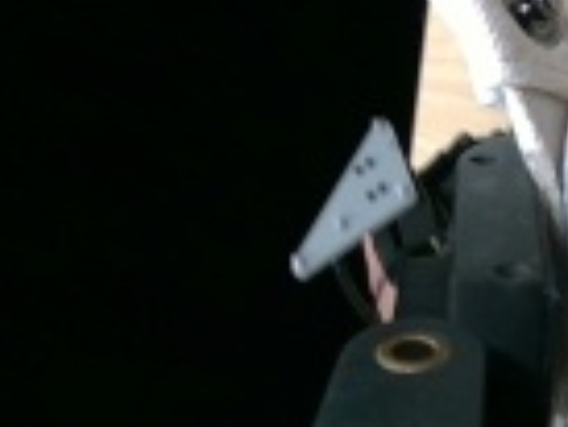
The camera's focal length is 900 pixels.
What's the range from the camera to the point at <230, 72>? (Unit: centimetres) About 121.3 centimetres from the camera.
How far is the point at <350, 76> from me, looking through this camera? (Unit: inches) 49.9 inches or so.
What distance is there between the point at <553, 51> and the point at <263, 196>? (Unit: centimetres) Just about 114.6 centimetres.
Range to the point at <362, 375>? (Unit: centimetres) Around 7.1 centimetres.
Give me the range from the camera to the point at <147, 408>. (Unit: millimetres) Somewhere near 1285 millimetres.
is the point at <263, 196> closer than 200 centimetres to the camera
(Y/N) Y
